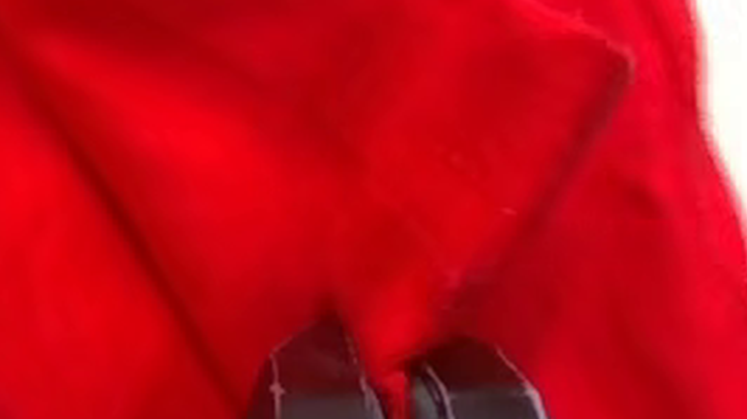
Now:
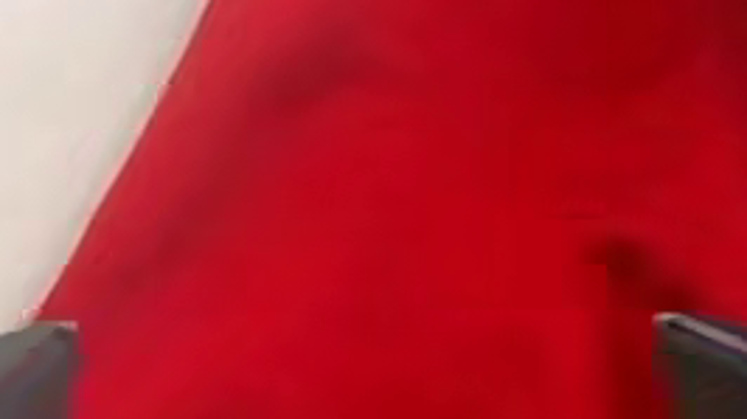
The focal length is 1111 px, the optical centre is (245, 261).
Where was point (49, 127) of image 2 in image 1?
out of view
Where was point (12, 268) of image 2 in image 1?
out of view
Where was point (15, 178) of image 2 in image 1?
out of view
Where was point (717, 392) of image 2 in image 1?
on the gripper
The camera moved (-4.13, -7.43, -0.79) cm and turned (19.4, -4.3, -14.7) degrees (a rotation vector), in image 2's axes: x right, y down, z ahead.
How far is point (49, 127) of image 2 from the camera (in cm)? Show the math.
Same point in image 1: out of view, so can't triangulate
Depth ~ 19.7 cm
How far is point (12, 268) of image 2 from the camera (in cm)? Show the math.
Same point in image 1: out of view, so can't triangulate
Depth ~ 17.6 cm
